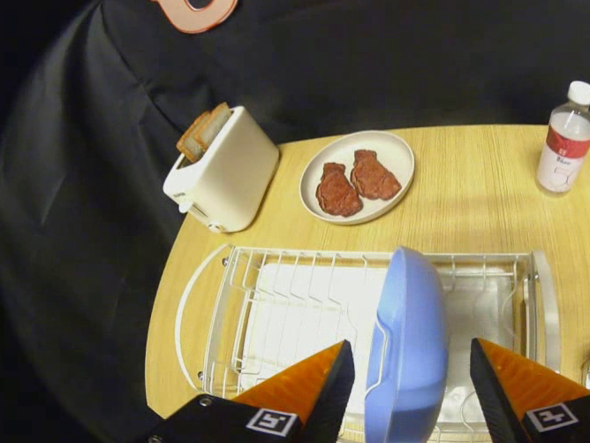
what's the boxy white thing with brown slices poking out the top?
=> It's a toaster with bread in it.
Is it the white toaster at <222, 171> or point <547, 179> that's farther from the camera?
=> the white toaster at <222, 171>
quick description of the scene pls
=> A gripper holds a blue dish over a white wire rack on a wooden table, with a toaster, a plate of two meat pieces and a bottle behind it.
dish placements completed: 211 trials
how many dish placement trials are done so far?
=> 211 trials
Please identify which of point <315, 282> and the pale round plate at <356, 177> is nearest the camera.
=> point <315, 282>
distance the white toaster at <222, 171> and the pale round plate at <356, 177>
=> 8.6 in
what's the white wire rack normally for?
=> Holding dishes while they dry.
Along the optical axis, what's the offset from point <320, 381> to point <359, 103>?
=> 17.8 in
